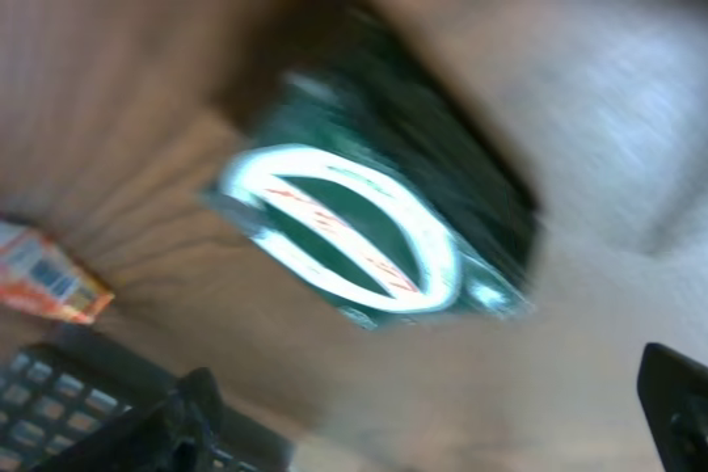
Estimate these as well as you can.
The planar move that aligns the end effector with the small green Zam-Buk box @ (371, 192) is 8 mm to the left and 44 mm up.
